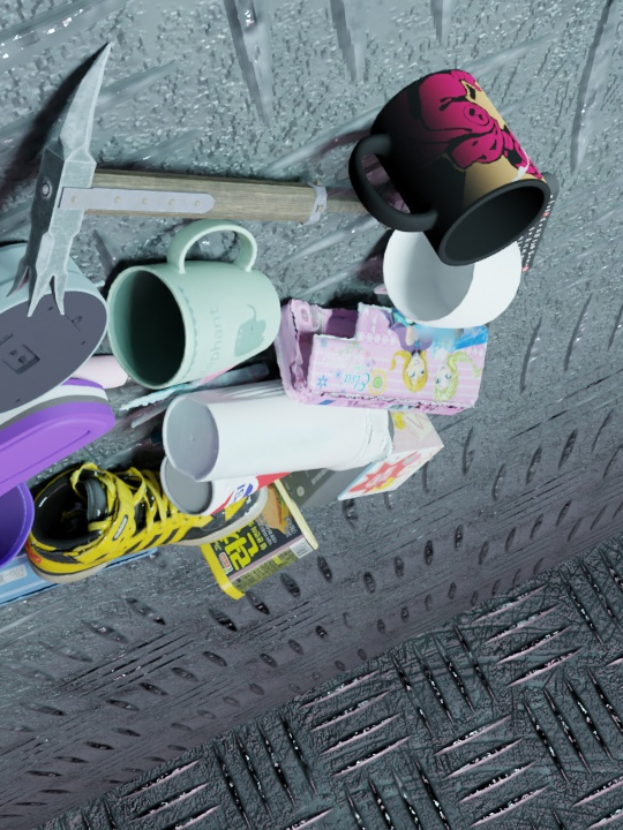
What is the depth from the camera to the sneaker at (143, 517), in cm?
98.0
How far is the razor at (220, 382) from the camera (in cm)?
96.4
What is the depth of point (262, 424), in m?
0.864
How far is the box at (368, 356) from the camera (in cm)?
91.0
